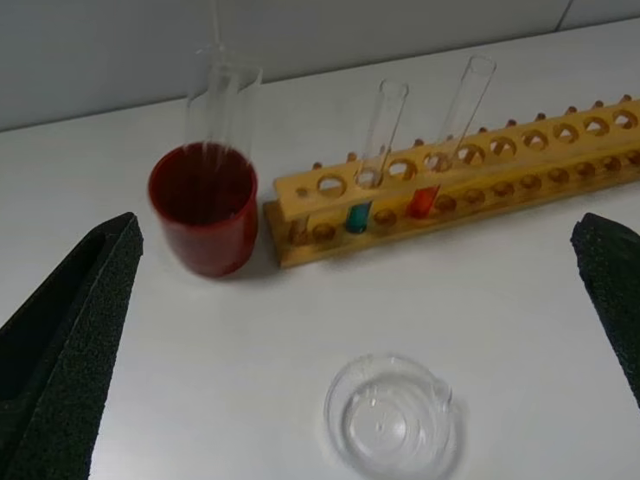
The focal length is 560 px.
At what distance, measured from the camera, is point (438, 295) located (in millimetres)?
485

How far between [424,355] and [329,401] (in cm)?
8.8

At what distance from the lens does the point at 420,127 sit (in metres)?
0.580

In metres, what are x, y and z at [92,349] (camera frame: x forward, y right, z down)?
(0.093, -0.038, 0.018)

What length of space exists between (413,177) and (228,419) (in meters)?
0.236

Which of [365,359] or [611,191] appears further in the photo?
[611,191]

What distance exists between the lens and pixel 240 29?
0.532m

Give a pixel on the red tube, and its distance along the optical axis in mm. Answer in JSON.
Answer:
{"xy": [427, 195], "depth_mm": 483}

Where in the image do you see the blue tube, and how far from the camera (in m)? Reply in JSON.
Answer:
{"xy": [361, 202], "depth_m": 0.432}

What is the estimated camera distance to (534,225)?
1.729 ft

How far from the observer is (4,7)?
44.8cm

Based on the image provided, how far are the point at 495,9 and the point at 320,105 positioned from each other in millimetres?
218

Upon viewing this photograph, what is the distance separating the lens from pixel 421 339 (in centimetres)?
46.4

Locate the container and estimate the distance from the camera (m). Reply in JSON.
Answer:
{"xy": [392, 419], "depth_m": 0.428}

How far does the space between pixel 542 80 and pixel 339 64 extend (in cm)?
22.7

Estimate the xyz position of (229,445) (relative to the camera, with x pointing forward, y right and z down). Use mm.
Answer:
(416, -68, 155)

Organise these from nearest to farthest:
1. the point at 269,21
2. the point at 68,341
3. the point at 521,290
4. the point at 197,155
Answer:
the point at 68,341 < the point at 197,155 < the point at 521,290 < the point at 269,21

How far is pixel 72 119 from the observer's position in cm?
56.5

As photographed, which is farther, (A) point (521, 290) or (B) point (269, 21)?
(B) point (269, 21)

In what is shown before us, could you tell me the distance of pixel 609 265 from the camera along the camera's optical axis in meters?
0.107
